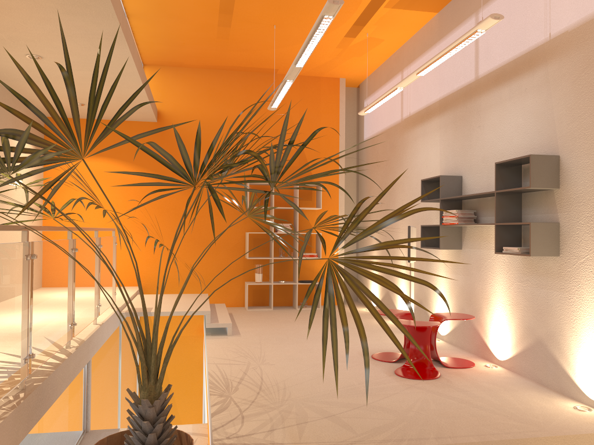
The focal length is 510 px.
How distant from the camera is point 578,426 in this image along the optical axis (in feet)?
10.8

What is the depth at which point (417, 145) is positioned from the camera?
21.8 ft

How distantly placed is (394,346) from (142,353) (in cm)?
332

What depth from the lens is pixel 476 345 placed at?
17.0 ft

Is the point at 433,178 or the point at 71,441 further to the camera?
the point at 433,178

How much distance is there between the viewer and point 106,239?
16.8 ft

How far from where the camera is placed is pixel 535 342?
4.27 metres

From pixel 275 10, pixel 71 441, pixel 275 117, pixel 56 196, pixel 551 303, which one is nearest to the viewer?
pixel 71 441

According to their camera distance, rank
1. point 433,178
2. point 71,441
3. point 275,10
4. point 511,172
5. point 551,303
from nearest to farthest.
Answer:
point 71,441 → point 551,303 → point 511,172 → point 433,178 → point 275,10

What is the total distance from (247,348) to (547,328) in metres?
2.87

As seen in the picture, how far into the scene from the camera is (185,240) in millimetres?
8202

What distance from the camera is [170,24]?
21.4ft

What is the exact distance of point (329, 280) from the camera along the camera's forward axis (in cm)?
233

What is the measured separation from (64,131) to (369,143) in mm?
6667

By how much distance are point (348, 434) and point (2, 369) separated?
6.34 ft

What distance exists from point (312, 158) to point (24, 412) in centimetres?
653

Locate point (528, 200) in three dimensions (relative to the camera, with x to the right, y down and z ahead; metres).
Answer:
(1.98, -0.19, 4.39)

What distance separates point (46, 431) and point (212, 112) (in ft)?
19.7

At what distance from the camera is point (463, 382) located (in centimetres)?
423

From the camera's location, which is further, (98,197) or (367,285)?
(367,285)

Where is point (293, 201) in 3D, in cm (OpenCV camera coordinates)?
(-5, -35, 848)

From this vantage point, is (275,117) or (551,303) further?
(275,117)

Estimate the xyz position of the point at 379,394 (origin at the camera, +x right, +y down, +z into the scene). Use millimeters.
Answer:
(625, 1305, 3892)
